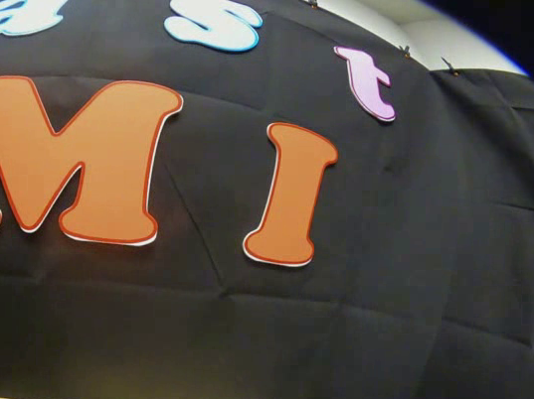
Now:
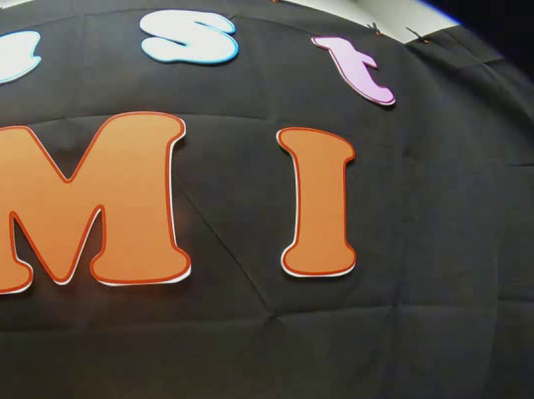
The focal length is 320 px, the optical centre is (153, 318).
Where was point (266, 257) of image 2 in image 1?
[229, 237]
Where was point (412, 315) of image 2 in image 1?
[357, 316]
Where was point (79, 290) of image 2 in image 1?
[43, 240]
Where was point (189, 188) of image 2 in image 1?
[171, 160]
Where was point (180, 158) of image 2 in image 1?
[170, 131]
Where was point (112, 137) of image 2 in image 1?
[110, 101]
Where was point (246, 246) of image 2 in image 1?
[212, 223]
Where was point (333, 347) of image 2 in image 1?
[275, 333]
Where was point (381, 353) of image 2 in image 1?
[320, 346]
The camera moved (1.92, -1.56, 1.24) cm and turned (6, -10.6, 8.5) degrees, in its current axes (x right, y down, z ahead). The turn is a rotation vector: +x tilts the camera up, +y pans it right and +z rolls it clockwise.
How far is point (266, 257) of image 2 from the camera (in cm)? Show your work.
Match in image 1: (229, 237)
Lens distortion: too large to triangulate
Estimated depth ≈ 50.5 cm
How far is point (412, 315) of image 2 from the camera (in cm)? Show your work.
Match in image 1: (357, 316)
Lens distortion: too large to triangulate
Estimated depth ≈ 57.3 cm
